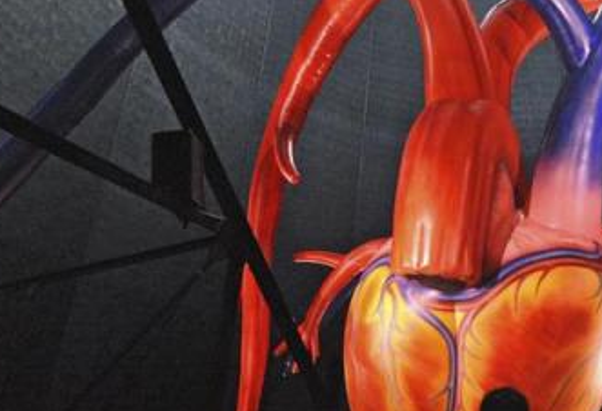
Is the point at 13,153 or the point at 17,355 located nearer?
the point at 13,153

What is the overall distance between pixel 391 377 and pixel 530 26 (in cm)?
283

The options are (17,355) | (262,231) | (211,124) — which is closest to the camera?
(262,231)

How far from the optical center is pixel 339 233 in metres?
9.95

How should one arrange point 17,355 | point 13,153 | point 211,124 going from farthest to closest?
point 211,124 > point 17,355 > point 13,153

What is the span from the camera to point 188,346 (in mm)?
8655

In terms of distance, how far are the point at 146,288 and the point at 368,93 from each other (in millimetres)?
4313

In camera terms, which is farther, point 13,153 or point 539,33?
point 539,33

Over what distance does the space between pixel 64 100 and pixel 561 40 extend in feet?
9.63

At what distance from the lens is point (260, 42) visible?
10399mm

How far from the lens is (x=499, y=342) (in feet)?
14.3

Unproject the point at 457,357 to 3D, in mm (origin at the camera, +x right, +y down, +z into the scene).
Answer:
(929, 901, 4467)

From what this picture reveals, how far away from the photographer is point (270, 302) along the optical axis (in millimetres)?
2484

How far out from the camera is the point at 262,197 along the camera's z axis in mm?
5648

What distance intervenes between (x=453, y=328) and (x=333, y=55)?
2147 millimetres

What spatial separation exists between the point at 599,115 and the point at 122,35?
2819 mm

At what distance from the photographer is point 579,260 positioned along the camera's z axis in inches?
175

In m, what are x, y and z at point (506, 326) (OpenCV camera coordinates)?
(1.20, 0.70, 4.36)

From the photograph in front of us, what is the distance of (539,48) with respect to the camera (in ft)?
37.6

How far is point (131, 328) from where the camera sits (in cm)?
827

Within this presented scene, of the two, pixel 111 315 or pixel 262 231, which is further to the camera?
pixel 111 315

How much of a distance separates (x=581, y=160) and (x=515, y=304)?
1018 mm

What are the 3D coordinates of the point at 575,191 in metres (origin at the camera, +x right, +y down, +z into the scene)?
(1.69, -0.09, 4.60)
